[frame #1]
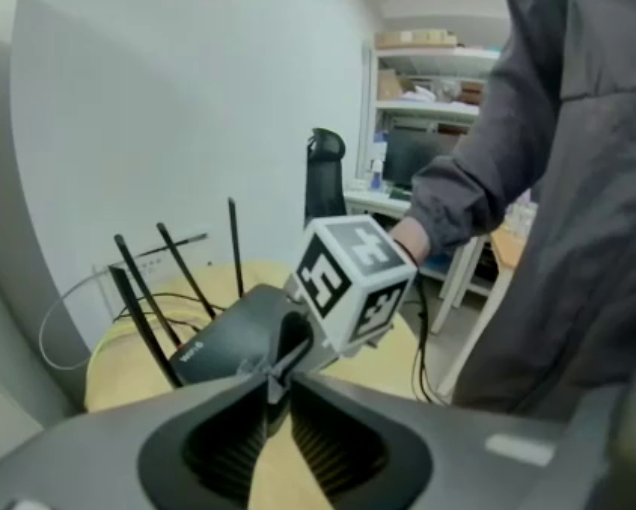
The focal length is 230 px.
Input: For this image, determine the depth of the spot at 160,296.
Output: Approx. 443 millimeters
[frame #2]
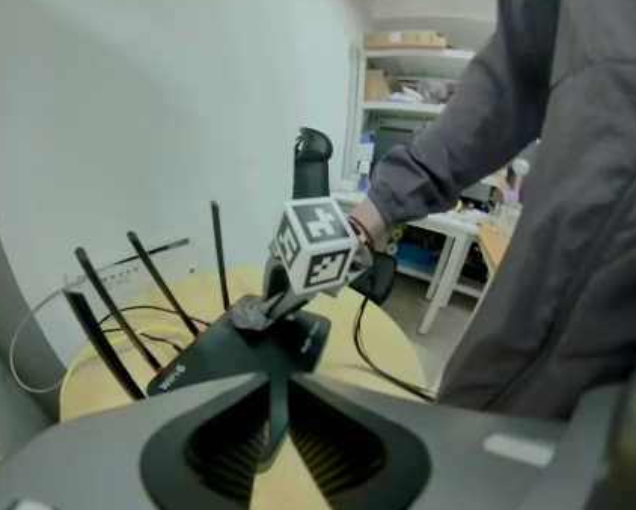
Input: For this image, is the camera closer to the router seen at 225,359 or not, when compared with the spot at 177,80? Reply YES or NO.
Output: YES
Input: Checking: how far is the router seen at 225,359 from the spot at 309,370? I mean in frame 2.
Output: Approx. 114 millimeters
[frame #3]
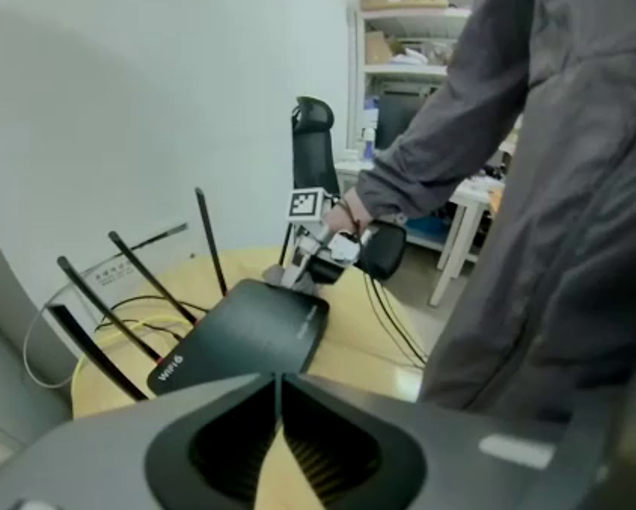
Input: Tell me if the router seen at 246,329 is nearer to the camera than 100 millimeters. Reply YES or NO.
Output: NO
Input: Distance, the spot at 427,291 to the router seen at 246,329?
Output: Approx. 1708 millimeters
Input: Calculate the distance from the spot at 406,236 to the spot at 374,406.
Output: Approx. 1325 millimeters
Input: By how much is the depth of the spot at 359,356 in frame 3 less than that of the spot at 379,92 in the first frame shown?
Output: 1344 millimeters
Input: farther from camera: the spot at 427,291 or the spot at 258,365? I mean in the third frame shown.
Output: The spot at 427,291
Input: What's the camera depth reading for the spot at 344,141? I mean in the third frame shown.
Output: Approx. 1761 millimeters
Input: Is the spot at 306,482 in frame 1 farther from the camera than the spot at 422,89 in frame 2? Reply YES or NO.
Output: NO
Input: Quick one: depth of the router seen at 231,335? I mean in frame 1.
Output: Approx. 315 millimeters
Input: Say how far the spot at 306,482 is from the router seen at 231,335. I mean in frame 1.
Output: Approx. 222 millimeters
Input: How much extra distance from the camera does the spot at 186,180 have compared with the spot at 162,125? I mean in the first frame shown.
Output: Approx. 95 millimeters
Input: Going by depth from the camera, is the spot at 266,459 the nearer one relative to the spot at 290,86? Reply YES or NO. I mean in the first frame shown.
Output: YES
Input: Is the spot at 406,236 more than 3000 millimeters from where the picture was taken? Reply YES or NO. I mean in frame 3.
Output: NO
